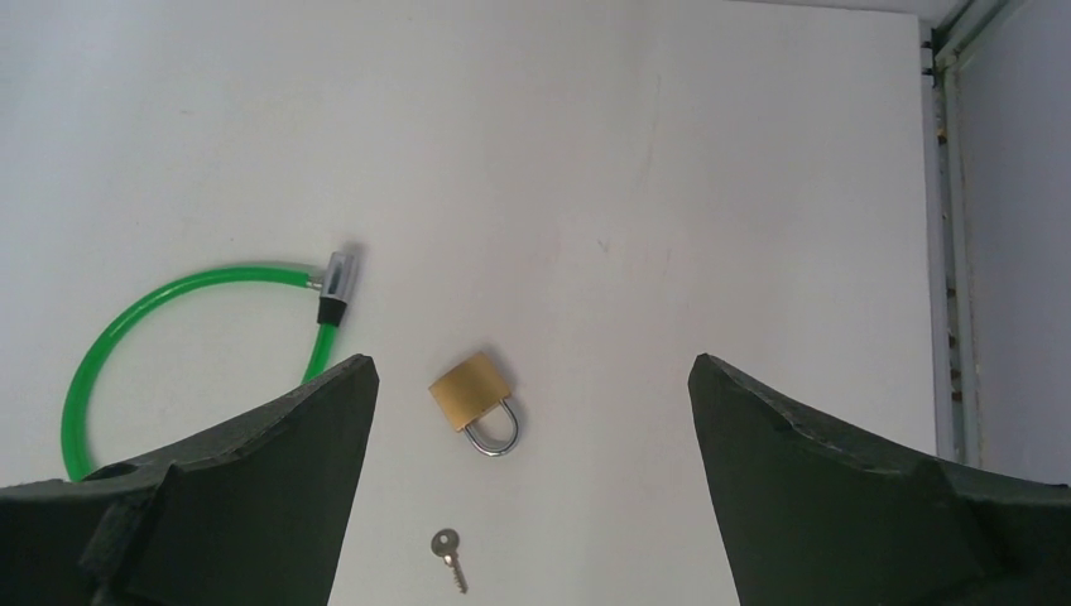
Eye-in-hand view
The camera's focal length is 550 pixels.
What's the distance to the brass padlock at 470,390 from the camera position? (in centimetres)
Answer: 39.4 centimetres
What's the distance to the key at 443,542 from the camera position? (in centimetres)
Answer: 38.1 centimetres
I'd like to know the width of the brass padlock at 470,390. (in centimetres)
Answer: 4.9 centimetres
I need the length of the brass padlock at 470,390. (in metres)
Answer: 0.072 metres
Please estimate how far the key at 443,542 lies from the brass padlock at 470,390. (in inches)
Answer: 4.2 inches
